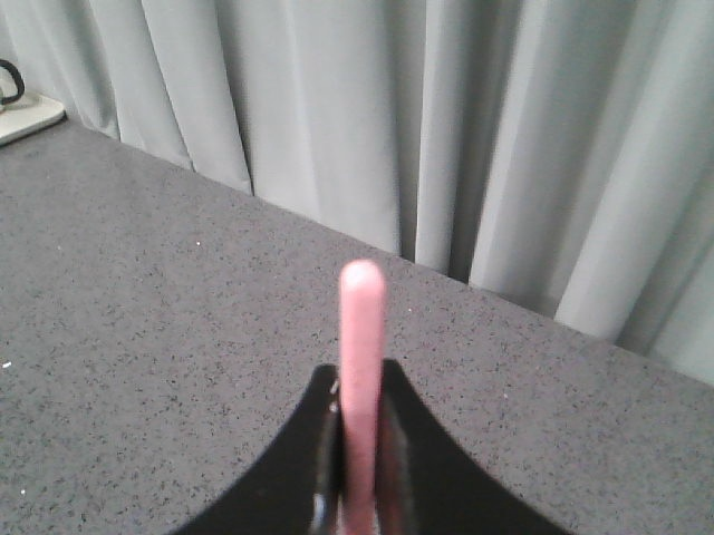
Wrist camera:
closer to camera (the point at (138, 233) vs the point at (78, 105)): point at (138, 233)
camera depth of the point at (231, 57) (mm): 560
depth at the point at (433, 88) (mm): 438
